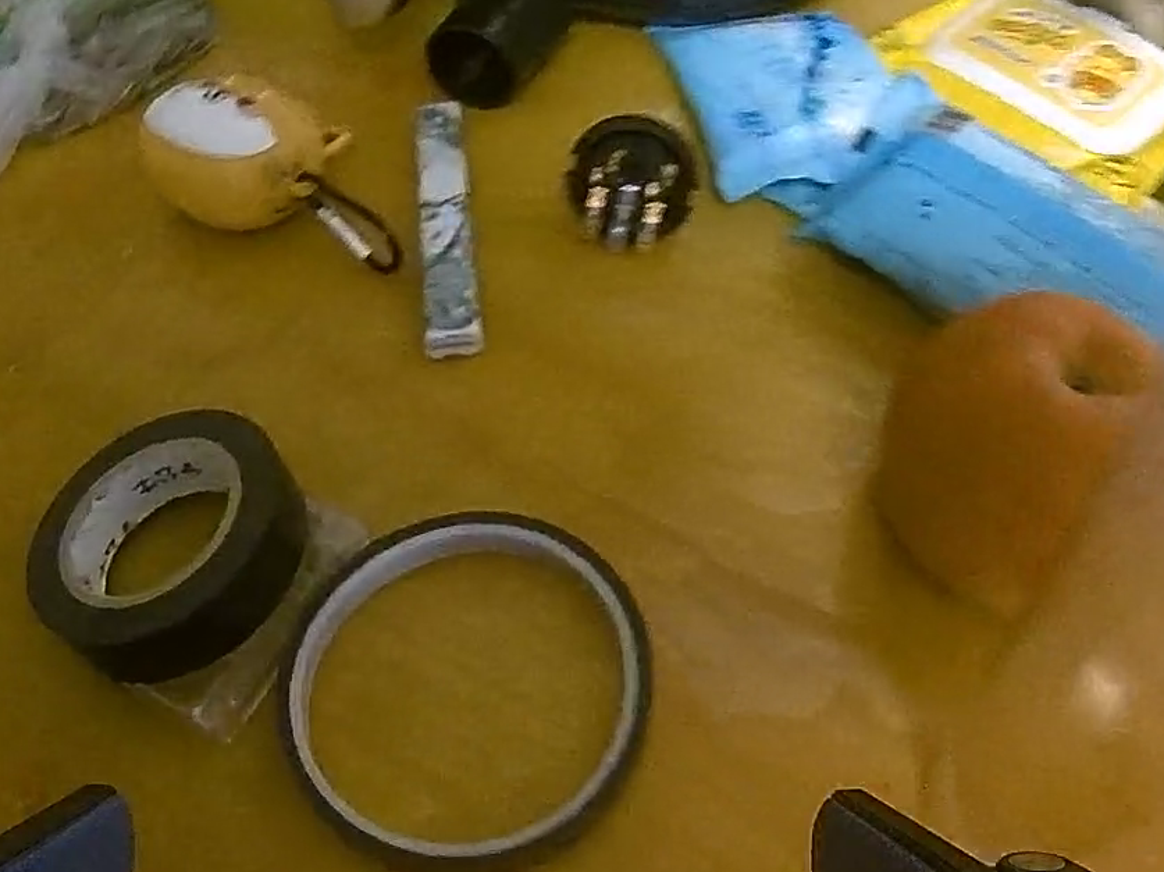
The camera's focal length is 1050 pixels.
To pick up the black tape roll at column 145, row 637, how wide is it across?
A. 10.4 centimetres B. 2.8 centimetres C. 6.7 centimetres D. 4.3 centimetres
C
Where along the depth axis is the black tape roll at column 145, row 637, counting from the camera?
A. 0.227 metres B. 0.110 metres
A
